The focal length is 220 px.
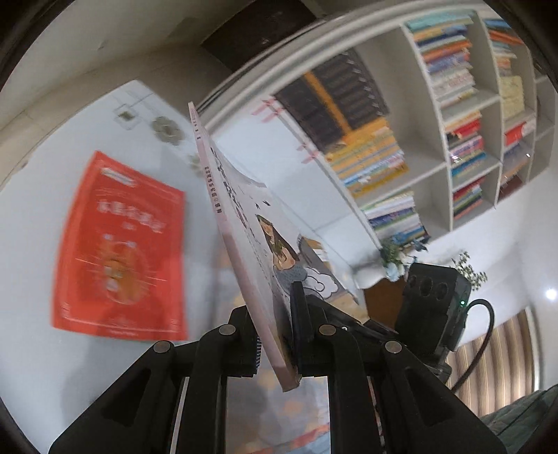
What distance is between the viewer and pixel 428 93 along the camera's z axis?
1.274 ft

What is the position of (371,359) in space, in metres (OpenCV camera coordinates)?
(0.038, 0.051, 0.069)

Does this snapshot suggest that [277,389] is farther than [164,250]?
Yes

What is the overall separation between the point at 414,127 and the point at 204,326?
92.4cm

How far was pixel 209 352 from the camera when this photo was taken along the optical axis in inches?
2.66

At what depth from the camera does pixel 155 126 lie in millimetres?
346

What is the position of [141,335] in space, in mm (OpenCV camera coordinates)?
(-146, 111, 178)

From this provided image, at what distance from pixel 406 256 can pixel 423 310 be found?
93.3 cm

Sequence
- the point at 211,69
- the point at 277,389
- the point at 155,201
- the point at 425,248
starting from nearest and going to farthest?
the point at 155,201 < the point at 277,389 < the point at 425,248 < the point at 211,69

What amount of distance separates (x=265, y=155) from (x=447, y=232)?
38.05 inches

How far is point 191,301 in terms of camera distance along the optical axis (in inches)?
10.90

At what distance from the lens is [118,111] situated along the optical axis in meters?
0.273

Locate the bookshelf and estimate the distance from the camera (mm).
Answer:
(436, 167), 553 mm

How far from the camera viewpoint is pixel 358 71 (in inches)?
14.37

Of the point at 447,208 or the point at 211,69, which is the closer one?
the point at 447,208

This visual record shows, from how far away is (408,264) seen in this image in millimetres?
899

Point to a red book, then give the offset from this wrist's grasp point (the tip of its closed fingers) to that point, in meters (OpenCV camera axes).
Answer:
[122,251], offset (-0.173, -0.014, 0.064)

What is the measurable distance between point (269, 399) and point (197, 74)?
3.180 meters

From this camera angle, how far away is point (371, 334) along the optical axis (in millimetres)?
182
